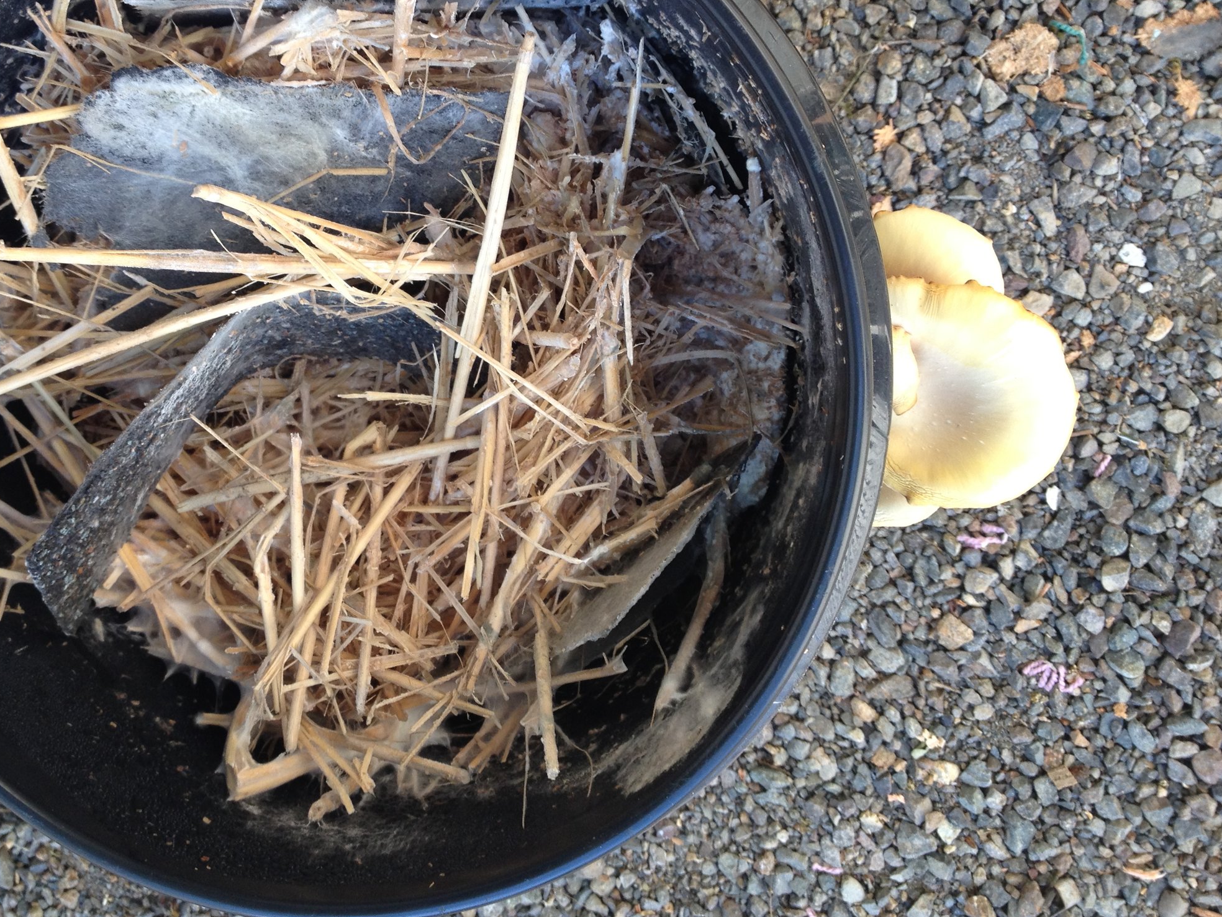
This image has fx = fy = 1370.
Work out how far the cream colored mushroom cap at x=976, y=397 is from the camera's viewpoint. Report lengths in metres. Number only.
0.363
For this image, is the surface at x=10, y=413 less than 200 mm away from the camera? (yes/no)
no
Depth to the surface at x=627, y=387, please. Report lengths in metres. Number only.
0.363
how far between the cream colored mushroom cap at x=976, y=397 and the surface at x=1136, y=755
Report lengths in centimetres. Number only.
15.8
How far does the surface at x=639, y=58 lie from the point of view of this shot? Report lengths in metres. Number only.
0.353
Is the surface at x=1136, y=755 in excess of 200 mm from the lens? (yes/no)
yes
